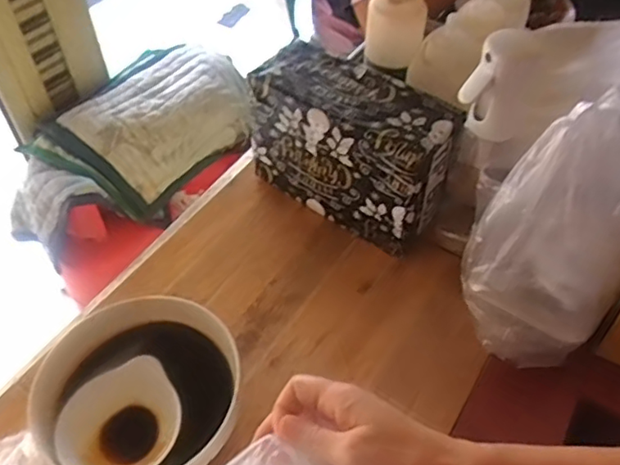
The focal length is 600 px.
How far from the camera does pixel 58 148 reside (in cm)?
120.7

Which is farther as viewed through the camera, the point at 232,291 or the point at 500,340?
the point at 232,291

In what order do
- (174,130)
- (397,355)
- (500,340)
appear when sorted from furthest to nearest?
(174,130) > (397,355) > (500,340)

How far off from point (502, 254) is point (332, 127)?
8.74 inches

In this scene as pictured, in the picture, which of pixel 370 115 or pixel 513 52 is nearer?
pixel 513 52

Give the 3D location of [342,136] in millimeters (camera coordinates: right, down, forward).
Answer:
(36, -104, 642)

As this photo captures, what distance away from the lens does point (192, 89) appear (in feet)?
4.332

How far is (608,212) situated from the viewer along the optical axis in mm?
559

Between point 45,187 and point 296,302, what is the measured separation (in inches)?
27.71

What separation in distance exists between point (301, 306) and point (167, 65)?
2.942 ft

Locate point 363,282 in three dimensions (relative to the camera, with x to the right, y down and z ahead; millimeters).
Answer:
(63, 58, 709)

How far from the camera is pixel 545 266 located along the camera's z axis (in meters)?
0.561

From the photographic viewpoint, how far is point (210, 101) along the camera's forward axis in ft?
4.308

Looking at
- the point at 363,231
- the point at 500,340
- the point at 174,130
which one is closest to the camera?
the point at 500,340

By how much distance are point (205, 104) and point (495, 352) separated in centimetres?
90.4

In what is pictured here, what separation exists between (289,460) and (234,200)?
42.2 cm

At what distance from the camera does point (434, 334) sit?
677 millimetres

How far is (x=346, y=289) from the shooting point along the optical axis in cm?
70.4

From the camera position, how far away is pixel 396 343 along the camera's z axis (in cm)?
67.3

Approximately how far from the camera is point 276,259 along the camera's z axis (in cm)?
73.4

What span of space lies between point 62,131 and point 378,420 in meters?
1.033

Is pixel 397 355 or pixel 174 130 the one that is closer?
pixel 397 355

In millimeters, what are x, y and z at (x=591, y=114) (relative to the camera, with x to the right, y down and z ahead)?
(233, -98, 486)
